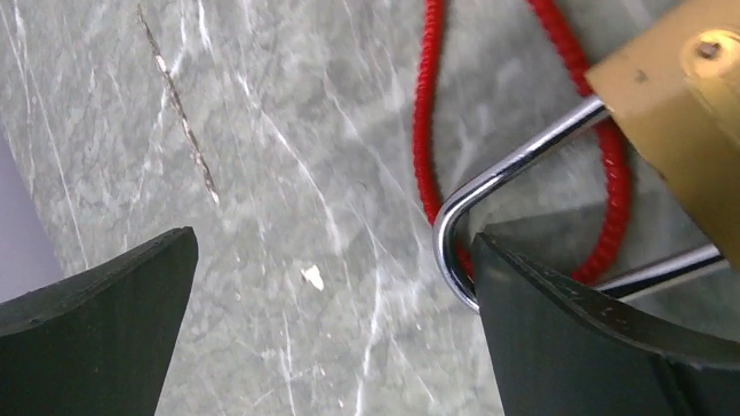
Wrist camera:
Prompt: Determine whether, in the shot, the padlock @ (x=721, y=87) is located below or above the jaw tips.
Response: above

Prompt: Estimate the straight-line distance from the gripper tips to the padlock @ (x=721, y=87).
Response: 0.100 metres

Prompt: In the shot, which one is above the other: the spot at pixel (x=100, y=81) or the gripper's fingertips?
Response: the spot at pixel (x=100, y=81)

